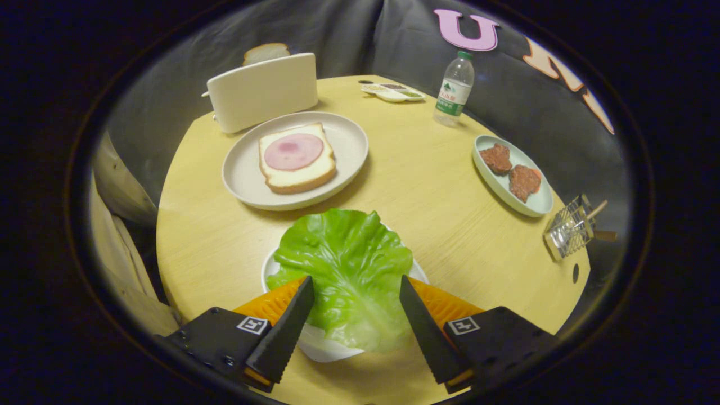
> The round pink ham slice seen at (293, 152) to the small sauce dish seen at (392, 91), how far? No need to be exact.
37 cm
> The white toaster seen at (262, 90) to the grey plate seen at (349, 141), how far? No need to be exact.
21 cm
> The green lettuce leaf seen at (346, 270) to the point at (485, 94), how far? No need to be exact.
63 cm
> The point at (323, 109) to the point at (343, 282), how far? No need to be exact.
37 cm
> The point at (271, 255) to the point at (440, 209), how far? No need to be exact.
20 cm
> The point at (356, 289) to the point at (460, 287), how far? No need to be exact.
11 cm
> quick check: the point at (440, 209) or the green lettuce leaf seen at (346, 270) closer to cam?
the green lettuce leaf seen at (346, 270)
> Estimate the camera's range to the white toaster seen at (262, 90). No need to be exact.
22 cm
